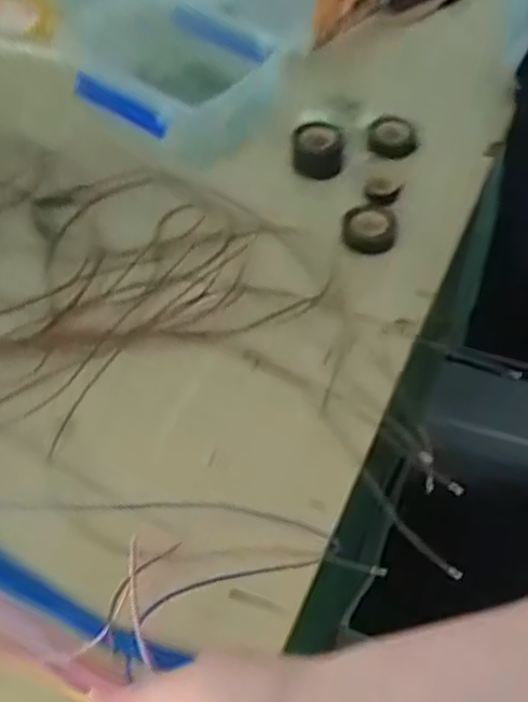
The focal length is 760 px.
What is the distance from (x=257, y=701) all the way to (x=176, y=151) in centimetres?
69.7

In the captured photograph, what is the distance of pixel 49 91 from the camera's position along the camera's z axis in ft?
3.453

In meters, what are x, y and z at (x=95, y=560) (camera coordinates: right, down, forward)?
(-0.136, 0.170, 0.599)

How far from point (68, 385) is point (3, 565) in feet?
0.596

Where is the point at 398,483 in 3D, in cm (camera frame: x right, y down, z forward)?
(12.0, 11.9, 67.3)

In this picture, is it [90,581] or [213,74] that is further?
[213,74]

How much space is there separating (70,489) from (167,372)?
0.154 meters

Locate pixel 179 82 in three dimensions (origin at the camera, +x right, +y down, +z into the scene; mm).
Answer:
(-107, -337, 997)

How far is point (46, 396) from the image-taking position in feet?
2.281

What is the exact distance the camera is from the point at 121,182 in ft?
2.904

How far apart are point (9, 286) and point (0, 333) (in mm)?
72

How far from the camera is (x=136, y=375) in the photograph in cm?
72.8

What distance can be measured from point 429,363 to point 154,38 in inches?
21.09

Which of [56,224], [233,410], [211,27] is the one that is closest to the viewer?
[233,410]

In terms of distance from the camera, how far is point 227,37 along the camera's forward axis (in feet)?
3.113

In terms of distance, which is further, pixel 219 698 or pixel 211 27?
pixel 211 27

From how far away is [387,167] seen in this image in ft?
3.048

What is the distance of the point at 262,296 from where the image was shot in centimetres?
77.2

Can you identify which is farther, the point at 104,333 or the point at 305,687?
the point at 104,333

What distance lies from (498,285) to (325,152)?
0.599 metres

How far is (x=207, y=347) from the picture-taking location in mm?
726

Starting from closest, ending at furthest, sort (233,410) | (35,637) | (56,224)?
(35,637) → (233,410) → (56,224)

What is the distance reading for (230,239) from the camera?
0.808 meters
